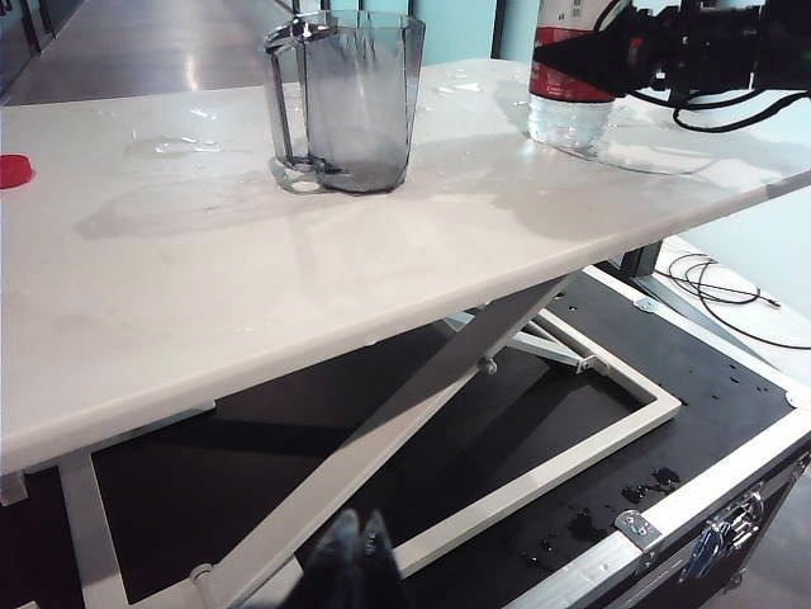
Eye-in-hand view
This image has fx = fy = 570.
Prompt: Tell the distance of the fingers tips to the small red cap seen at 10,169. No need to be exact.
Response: 40 cm.

